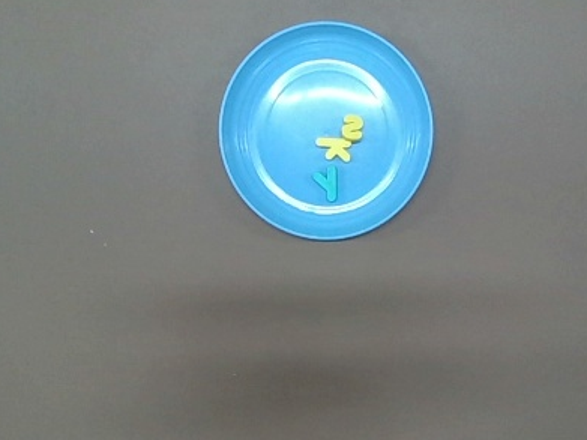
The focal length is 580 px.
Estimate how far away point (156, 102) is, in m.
0.56
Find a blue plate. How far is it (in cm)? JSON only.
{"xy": [326, 113], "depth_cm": 55.0}
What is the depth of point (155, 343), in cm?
59.4
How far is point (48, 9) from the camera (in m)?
0.54
